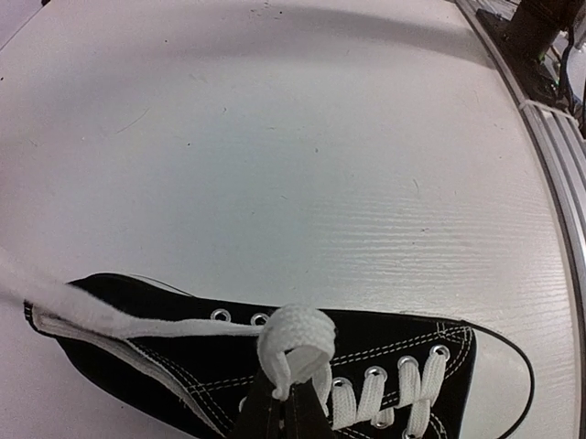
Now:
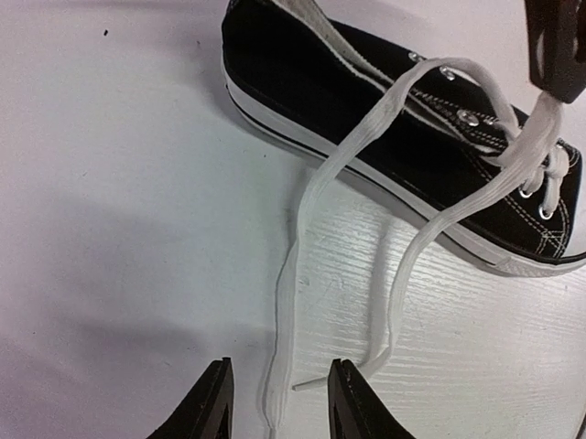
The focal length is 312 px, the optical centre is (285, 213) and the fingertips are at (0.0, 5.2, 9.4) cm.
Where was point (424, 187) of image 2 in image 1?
out of view
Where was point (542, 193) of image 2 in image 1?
[404, 419]
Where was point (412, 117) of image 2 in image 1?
[192, 412]
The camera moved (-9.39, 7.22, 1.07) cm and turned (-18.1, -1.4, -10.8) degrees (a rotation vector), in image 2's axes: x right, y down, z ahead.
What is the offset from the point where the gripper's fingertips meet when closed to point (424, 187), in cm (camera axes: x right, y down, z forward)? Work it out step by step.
In image 1: out of view, so can't triangulate
Estimated depth ≈ 12.5 cm
Right of the camera ≈ 6.0 cm
Down from the camera ≈ -1.1 cm
Offset = (right, down, depth) − fingertips = (6.0, -1.1, 12.5) − (0.0, 5.2, 9.4) = (6.0, -6.3, 3.1) cm
Would closing now pinch that exact spot? no
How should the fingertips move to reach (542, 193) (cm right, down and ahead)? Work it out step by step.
In image 1: (404, 419)
Lens distortion: too large to triangulate
Estimated depth ≈ 12.2 cm
Right of the camera ≈ 13.2 cm
Down from the camera ≈ -1.0 cm
Offset = (right, down, depth) − fingertips = (13.2, -1.0, 12.2) − (0.0, 5.2, 9.4) = (13.2, -6.2, 2.8) cm
Would closing now pinch that exact spot? no
